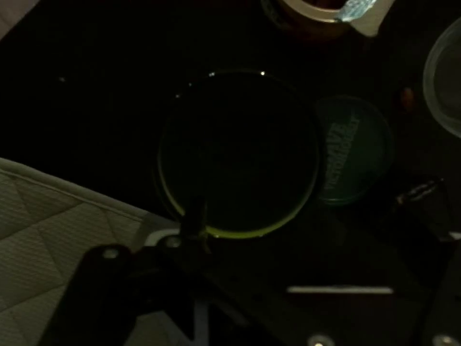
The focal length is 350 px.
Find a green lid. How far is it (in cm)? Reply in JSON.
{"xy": [357, 130], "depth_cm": 27.8}
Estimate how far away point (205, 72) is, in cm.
27.5
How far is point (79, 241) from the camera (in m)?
0.276
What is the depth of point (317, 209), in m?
0.288
